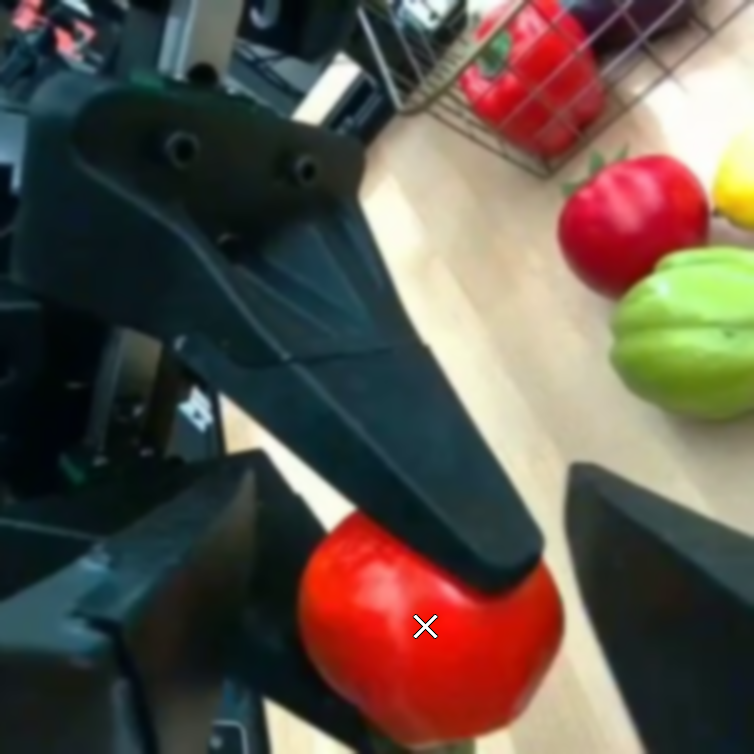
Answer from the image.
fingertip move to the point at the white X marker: left: 3 millimetres; down: 2 millimetres; back: 28 millimetres
